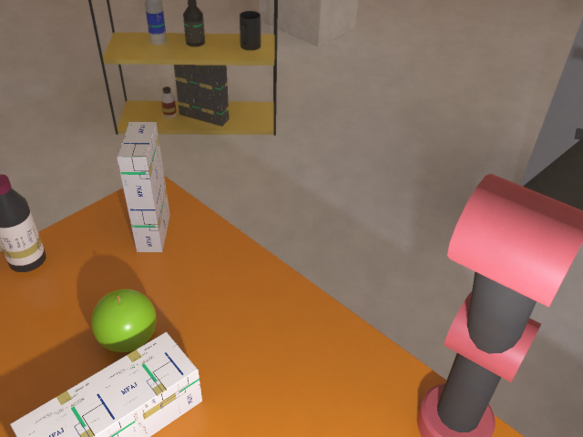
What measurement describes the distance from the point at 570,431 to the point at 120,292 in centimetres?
114.8

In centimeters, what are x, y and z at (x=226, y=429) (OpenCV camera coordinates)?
(-7.7, 25.1, 69.9)

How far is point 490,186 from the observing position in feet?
1.249

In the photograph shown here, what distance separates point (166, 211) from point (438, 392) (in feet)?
1.623

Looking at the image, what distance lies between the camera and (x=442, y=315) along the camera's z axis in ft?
5.326

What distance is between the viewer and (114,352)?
0.773m

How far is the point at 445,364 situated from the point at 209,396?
0.934 metres

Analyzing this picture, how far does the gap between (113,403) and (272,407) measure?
7.54 inches

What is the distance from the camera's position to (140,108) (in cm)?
232.3

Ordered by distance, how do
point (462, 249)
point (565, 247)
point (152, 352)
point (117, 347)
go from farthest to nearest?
point (117, 347) → point (152, 352) → point (462, 249) → point (565, 247)

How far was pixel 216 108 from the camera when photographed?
2202 millimetres

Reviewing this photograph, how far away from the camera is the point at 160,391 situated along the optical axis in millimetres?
656

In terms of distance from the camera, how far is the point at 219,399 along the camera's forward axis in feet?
2.388

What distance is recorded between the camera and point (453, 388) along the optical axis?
2.076ft

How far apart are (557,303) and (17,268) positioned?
4.649 feet

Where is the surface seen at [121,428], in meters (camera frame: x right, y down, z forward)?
(-0.185, 0.228, 0.639)

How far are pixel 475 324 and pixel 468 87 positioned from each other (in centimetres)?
222.5

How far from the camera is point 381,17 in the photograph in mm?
3066

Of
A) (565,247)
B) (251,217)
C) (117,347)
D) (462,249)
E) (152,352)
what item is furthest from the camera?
(251,217)

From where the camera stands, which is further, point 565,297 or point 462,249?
point 565,297

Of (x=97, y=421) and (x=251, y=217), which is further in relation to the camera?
(x=251, y=217)

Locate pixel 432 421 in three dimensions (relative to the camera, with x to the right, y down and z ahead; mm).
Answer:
(162, 234, 676)

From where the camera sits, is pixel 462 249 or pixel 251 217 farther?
pixel 251 217
